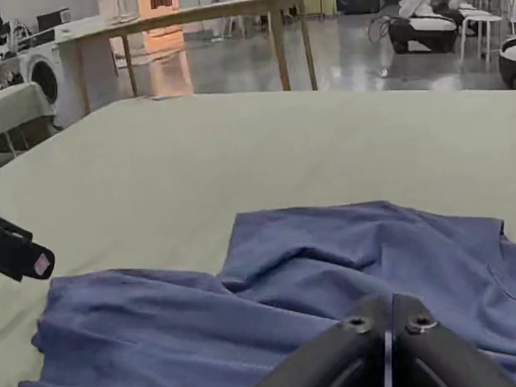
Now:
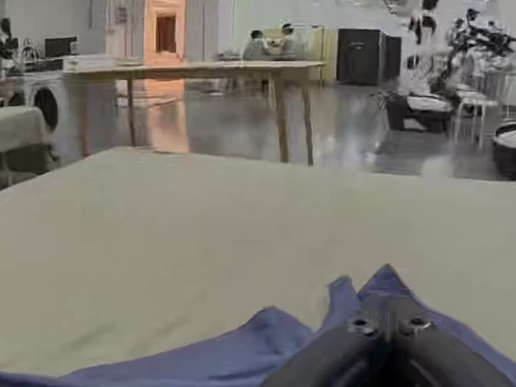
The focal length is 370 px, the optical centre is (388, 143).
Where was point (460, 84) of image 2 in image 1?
[463, 4]
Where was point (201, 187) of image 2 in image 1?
[199, 125]
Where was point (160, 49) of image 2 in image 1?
[155, 5]
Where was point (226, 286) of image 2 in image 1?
[224, 218]
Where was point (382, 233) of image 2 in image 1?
[385, 149]
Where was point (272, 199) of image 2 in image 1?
[271, 127]
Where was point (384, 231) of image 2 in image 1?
[387, 146]
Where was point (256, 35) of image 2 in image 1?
out of view
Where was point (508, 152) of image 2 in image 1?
out of view
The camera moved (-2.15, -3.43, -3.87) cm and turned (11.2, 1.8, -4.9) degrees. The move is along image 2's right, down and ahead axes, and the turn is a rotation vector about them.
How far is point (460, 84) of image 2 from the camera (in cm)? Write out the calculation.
In image 1: (463, 4)
Lens distortion: too large to triangulate
Estimated depth ≈ 501.2 cm
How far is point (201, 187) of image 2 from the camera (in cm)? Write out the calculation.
In image 1: (199, 125)
Lens distortion: too large to triangulate
Estimated depth ≈ 89.7 cm
